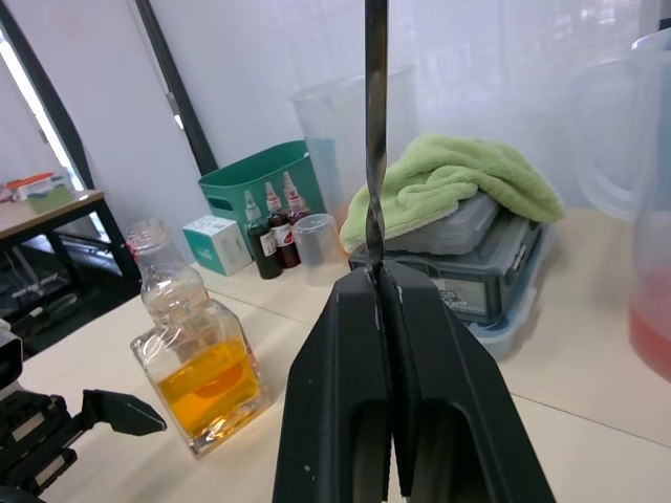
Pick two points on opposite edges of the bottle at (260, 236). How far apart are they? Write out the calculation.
Physical size ~ 14.3 cm
Endpoints: (247, 190), (273, 278)
Apparent size = sqrt((273 - 247)**2 + (278 - 190)**2) = 92 px
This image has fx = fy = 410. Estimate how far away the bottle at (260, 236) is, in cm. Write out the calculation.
Distance = focal length * physical size / apparent size = 410 * 14.3 / 92 = 63.7 cm
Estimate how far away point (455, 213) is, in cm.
38.4
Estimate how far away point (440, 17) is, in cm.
72.8
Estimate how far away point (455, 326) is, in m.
0.07
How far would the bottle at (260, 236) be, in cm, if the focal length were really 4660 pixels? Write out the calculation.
Distance = focal length * physical size / apparent size = 4660 * 14.3 / 92 = 724.3 cm
